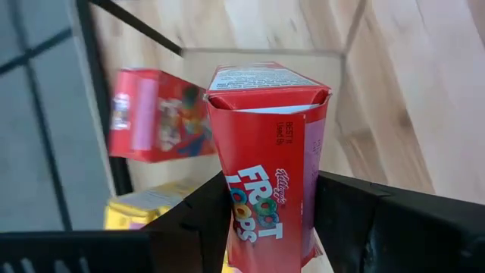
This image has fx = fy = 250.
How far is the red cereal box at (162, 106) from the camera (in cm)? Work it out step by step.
Physical size ≈ 7.0 cm
Endpoints: (162, 71), (162, 160)
Apparent size = 160 - 71 = 89 px
Depth = focal length · physical size / apparent size = 250 · 7.0 / 89 = 19.7 cm
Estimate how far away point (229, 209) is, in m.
0.090
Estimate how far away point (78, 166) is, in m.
1.416
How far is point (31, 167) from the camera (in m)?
1.541
